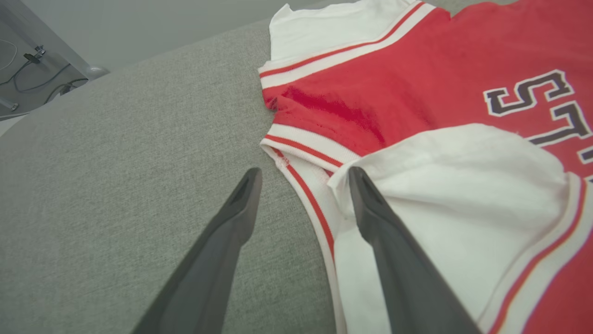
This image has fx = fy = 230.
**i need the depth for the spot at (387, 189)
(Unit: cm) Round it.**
12

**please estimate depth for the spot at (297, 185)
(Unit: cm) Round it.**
14

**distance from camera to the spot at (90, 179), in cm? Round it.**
17

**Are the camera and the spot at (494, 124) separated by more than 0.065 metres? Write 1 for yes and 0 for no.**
1

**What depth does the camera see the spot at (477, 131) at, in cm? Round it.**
13

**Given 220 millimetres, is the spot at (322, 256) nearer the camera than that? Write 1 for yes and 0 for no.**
1

